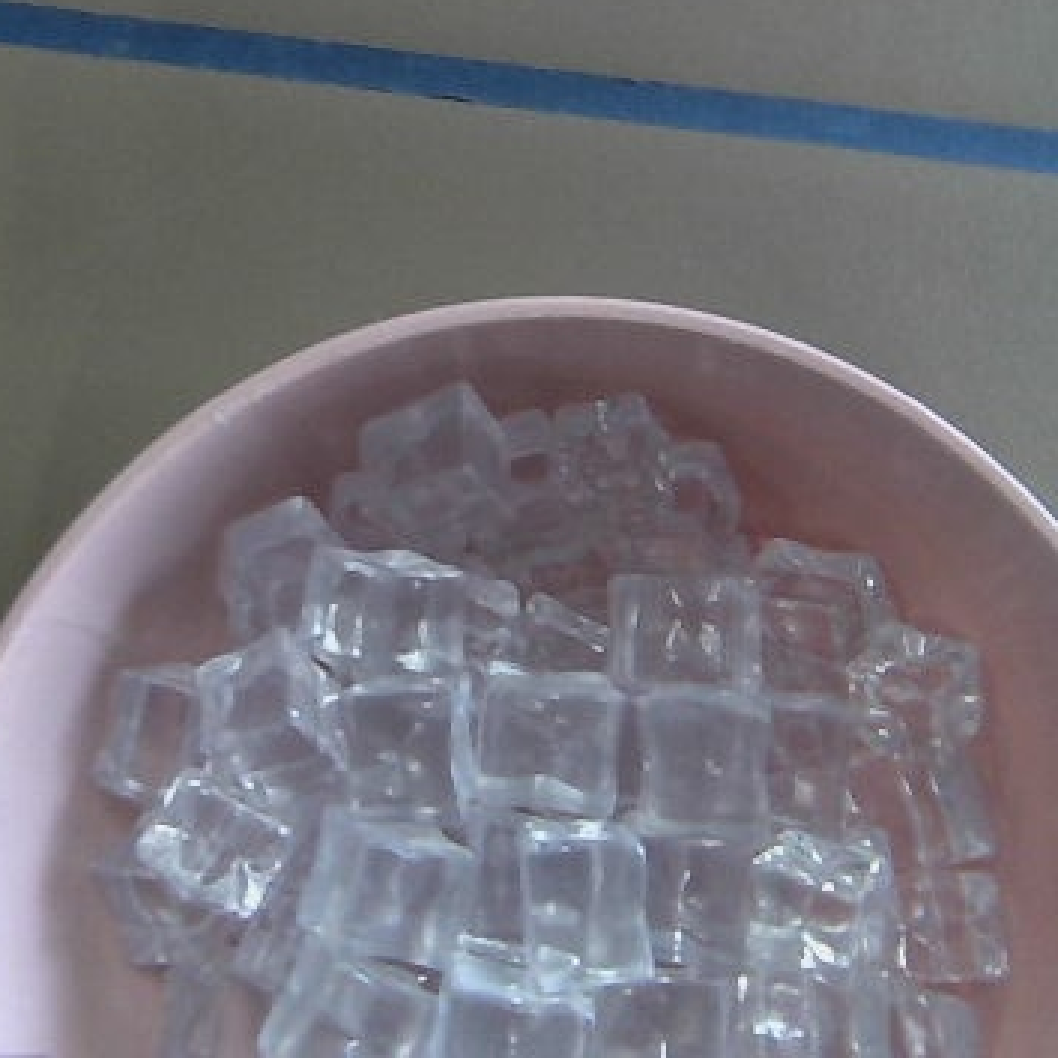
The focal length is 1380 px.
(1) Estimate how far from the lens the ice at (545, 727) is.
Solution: 255 mm.
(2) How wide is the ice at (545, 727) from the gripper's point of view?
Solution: 26 mm.
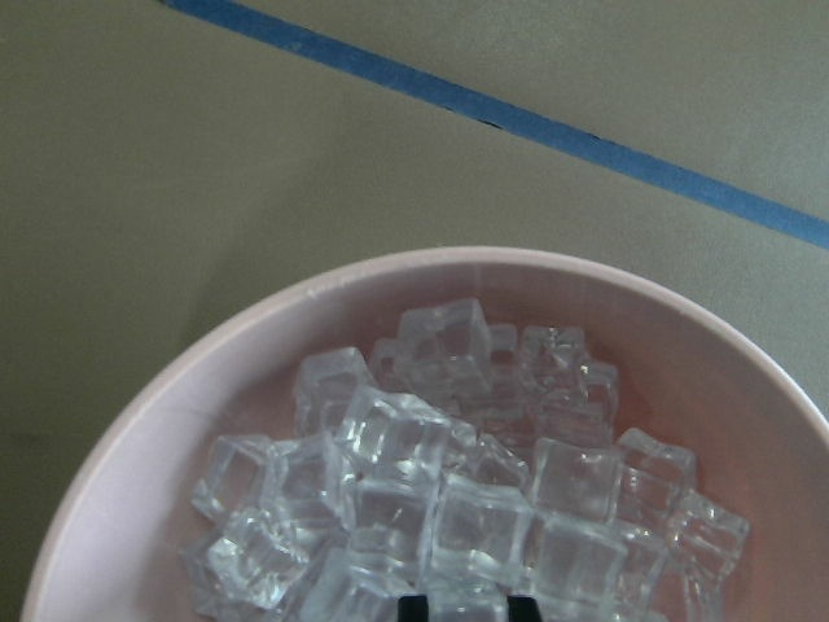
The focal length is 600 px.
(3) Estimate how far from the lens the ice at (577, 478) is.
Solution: 180 mm.
